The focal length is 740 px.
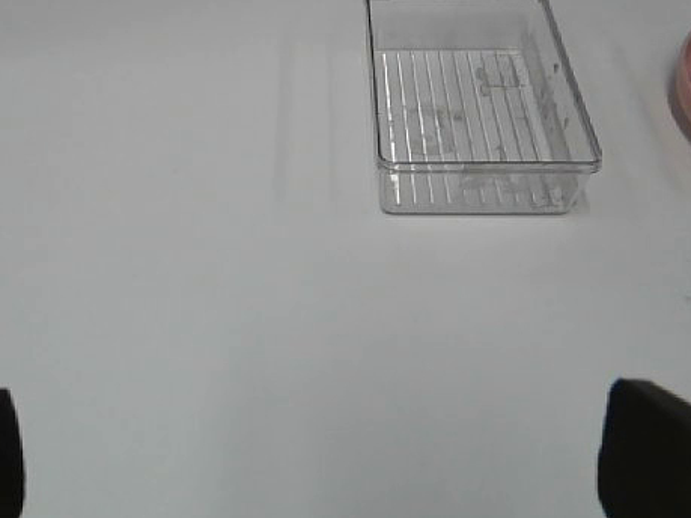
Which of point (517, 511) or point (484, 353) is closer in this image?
point (517, 511)

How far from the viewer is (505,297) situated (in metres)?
0.440

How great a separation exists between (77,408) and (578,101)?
351mm

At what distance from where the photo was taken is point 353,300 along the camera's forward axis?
434 mm

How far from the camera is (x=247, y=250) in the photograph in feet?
1.490

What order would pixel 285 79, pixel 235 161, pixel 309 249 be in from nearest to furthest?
pixel 309 249 → pixel 235 161 → pixel 285 79

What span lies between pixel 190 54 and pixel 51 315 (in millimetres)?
253

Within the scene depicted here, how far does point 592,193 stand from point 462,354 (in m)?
0.160

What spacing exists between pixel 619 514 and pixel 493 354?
0.977 ft

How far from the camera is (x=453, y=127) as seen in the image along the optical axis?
21.02 inches

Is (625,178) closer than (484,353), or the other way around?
(484,353)

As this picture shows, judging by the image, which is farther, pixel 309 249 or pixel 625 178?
pixel 625 178

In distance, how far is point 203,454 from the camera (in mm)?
369

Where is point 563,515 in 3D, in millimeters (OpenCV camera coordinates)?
(102, 120, 358)

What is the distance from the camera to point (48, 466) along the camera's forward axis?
14.24 inches

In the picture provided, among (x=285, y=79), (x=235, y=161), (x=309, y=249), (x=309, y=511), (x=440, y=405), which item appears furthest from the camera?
(x=285, y=79)

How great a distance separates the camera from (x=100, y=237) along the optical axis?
1.496 ft

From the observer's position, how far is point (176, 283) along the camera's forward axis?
1.428ft

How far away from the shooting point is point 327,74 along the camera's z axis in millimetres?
567

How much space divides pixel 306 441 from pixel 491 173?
19.4 cm

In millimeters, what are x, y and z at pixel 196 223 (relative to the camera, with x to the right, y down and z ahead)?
(-95, -22, 467)

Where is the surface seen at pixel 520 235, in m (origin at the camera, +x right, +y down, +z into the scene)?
(0.109, -0.015, 0.472)

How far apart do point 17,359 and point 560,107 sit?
1.231 feet
